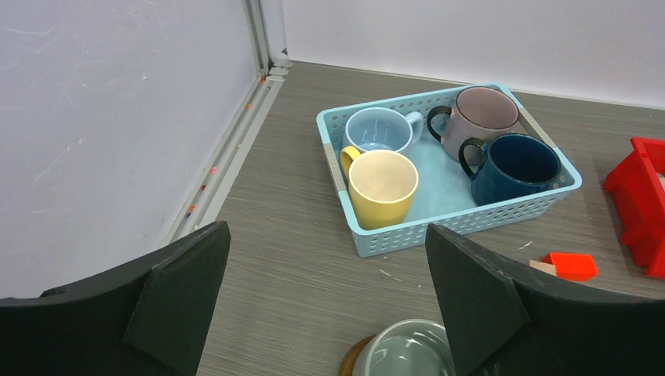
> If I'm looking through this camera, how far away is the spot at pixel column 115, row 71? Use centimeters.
37.7
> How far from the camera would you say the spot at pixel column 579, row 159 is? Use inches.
21.1
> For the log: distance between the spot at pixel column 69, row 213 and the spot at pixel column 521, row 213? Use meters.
0.531
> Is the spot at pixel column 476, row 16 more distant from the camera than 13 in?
yes
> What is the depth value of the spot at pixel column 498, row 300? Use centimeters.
8.6
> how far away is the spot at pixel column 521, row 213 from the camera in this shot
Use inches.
17.4
